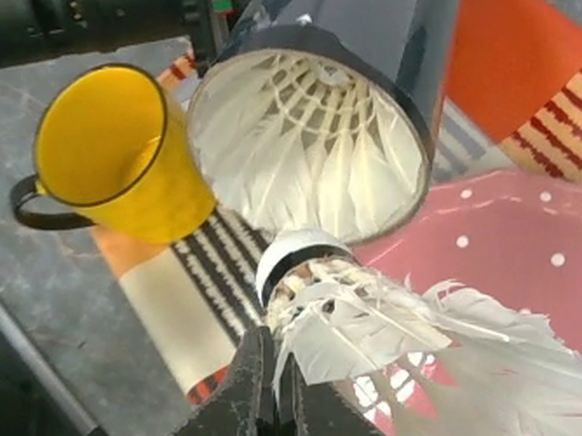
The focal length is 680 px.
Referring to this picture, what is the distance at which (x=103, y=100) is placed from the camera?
0.416 m

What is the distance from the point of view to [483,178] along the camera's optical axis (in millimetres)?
368

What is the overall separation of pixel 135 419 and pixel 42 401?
0.209 ft

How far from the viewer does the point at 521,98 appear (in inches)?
15.64

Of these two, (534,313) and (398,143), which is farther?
(534,313)

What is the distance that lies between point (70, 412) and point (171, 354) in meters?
0.082

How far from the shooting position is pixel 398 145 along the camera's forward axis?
0.624 ft

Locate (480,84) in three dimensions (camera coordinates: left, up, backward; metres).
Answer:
(-0.113, 0.079, -0.410)

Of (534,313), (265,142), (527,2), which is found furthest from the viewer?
(527,2)

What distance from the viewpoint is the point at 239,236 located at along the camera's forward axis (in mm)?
430

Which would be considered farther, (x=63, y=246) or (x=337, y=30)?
(x=63, y=246)

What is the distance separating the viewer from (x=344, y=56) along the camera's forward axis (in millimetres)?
175

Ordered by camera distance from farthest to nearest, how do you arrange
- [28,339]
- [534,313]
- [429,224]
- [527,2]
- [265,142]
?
[28,339] > [527,2] > [429,224] > [534,313] > [265,142]

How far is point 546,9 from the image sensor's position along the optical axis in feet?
1.332

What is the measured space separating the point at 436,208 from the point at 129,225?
0.585 ft

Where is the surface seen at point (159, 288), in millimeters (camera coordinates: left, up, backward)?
(84, -45, -435)

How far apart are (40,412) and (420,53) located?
13.61 inches

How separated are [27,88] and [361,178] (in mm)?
419

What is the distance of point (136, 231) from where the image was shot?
41.7 centimetres

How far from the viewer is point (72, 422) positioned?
1.405 feet

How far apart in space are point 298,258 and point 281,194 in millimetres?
48

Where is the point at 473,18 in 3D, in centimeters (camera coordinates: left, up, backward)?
(-11.1, 12.2, -42.3)

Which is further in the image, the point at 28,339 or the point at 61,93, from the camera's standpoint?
the point at 28,339
